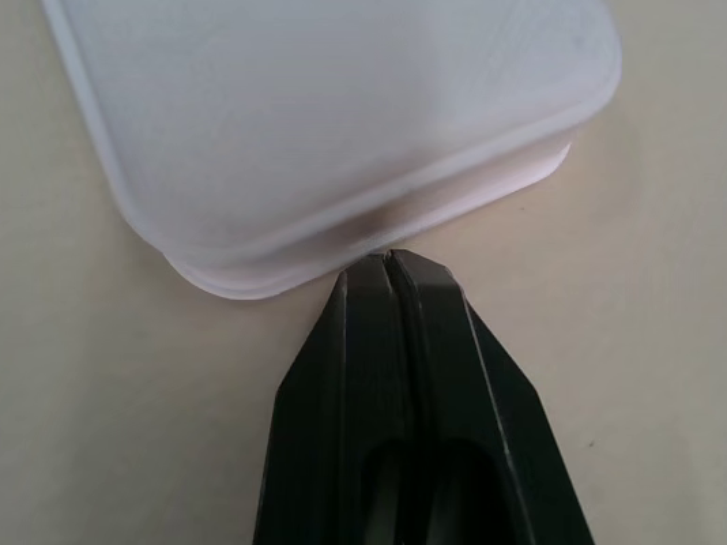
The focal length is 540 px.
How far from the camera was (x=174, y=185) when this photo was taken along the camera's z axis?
0.082 m

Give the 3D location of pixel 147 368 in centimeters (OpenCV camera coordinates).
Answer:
(-3.9, 1.7, 9.6)

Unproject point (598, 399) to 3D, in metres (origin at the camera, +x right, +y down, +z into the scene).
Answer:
(0.041, 0.022, 0.096)

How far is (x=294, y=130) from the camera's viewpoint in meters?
0.085

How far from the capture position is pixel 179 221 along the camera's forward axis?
0.080 m

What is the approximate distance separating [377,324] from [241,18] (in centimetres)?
6.2

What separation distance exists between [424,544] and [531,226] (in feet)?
0.215

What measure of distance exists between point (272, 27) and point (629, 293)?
0.082m

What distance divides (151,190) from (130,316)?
0.029m

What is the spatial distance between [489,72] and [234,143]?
1.73 inches

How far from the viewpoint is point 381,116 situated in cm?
8.7

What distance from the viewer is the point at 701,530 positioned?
89 mm

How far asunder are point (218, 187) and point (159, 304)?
3.1 cm

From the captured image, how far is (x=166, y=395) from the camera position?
95 mm

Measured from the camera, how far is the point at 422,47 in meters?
0.092

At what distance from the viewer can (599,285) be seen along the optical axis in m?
0.103

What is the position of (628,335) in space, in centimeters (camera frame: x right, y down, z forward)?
(4.9, 1.2, 10.0)

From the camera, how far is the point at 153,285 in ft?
0.331
